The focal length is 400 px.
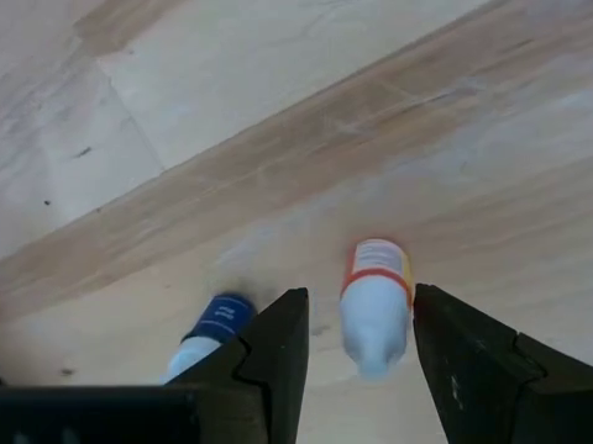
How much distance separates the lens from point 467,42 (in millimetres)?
97

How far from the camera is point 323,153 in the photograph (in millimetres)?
115

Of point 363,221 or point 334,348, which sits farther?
point 334,348

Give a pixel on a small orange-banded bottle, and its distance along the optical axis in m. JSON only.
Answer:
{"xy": [373, 302], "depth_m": 0.097}

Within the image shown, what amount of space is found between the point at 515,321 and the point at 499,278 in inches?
0.66

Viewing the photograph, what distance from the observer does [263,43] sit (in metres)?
0.109

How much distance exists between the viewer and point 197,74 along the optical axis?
0.378 ft

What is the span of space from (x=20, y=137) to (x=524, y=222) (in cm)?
15.9

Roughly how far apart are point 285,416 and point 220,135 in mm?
80

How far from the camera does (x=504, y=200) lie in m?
0.109

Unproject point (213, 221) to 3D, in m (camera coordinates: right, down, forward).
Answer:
(-0.027, 0.000, 0.131)

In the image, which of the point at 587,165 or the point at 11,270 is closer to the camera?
the point at 587,165

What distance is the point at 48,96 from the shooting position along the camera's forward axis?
0.127 meters

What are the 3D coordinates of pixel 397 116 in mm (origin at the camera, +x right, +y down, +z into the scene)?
(27, -29, 107)

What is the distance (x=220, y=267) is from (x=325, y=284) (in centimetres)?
3.6

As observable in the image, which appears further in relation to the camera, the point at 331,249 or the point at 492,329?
the point at 331,249

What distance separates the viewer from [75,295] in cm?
15.6

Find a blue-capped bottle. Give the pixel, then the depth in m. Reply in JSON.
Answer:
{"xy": [216, 323], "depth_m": 0.125}

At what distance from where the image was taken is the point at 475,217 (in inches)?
4.43
